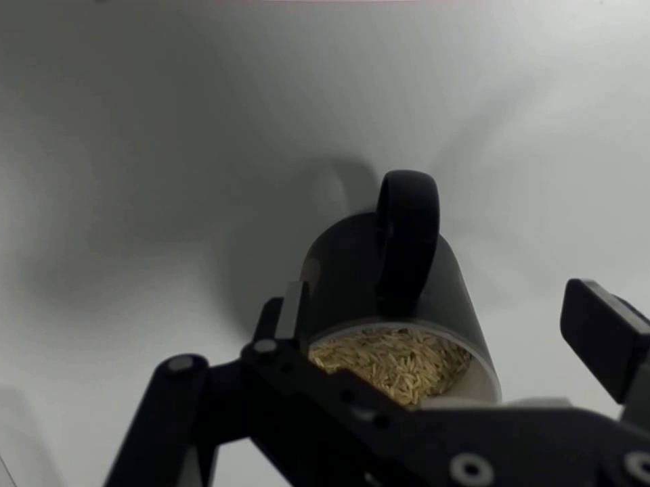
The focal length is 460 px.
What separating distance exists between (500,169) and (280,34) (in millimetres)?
119

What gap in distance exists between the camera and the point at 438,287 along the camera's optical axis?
0.606 ft

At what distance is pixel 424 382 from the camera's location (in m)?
0.213

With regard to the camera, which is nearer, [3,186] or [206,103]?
[206,103]

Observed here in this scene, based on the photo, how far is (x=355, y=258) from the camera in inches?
8.13

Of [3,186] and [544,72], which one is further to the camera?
[3,186]

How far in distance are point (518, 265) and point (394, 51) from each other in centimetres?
12.9

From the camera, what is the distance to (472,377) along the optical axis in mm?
196

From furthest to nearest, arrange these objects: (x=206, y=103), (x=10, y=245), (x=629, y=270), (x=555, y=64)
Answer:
(x=10, y=245), (x=629, y=270), (x=206, y=103), (x=555, y=64)

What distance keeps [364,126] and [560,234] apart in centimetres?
11.6

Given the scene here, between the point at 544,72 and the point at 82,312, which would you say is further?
the point at 82,312

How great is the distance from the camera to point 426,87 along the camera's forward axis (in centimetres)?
20.5

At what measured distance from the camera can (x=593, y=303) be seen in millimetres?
142

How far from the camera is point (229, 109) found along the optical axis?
8.62 inches

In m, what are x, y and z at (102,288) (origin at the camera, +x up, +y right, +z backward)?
(-0.027, -0.131, -0.279)

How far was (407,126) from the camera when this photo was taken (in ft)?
0.704

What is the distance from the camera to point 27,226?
262 millimetres

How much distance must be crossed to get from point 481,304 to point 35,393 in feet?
1.005

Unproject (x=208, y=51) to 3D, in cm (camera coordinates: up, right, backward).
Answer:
(8.5, -5.1, -20.7)

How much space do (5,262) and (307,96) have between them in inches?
8.00

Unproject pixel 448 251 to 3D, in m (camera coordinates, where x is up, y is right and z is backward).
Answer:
(-0.004, 0.063, -0.233)

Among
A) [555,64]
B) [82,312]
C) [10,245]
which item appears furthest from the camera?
[82,312]

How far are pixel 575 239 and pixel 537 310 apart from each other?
0.048 meters
